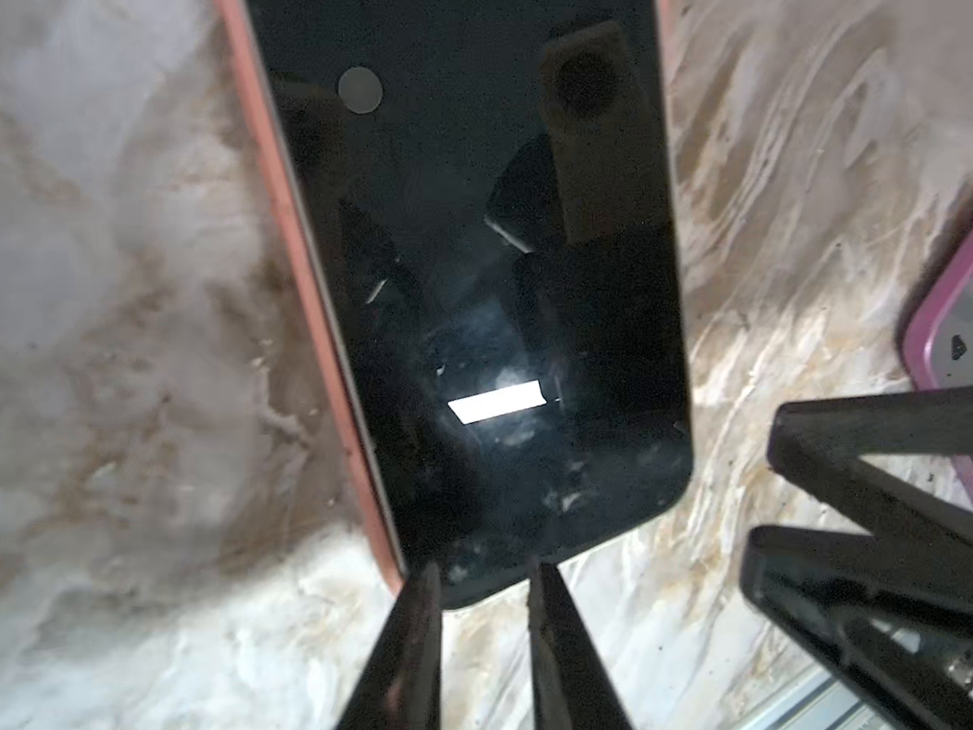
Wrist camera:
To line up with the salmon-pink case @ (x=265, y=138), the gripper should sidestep left.
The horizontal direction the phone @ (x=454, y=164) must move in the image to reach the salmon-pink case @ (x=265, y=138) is left.
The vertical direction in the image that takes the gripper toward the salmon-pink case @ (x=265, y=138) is up.
